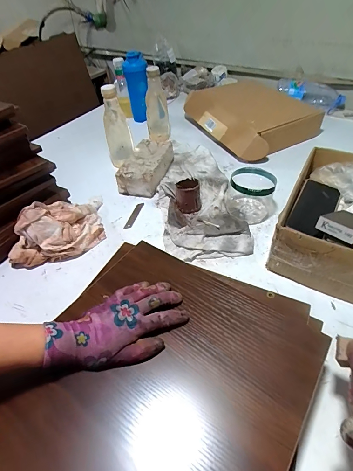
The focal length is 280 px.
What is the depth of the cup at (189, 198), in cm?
71.1
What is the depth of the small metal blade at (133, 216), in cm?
73.0
